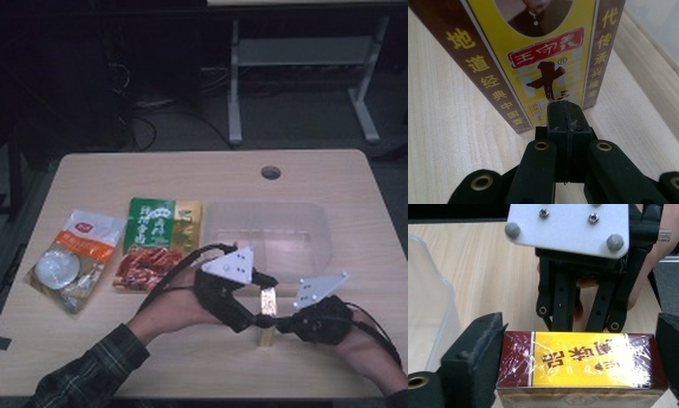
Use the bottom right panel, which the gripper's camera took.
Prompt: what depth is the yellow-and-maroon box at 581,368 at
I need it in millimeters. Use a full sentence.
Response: The range from the camera to the yellow-and-maroon box at 581,368 is 81 millimeters.

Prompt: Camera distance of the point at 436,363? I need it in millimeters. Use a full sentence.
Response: The point at 436,363 has a depth from the camera of 187 millimeters.

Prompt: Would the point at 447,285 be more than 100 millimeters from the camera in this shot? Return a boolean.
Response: true

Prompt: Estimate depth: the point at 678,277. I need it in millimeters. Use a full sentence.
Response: The point at 678,277 lies at roughly 1187 millimeters from the camera.

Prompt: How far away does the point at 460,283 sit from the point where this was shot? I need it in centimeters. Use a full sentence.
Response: The camera sees the point at 460,283 at a depth of 30.1 centimeters.

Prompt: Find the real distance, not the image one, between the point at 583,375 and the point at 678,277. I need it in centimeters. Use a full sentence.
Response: A straight line from the point at 583,375 to the point at 678,277 would be 128.3 centimeters long.

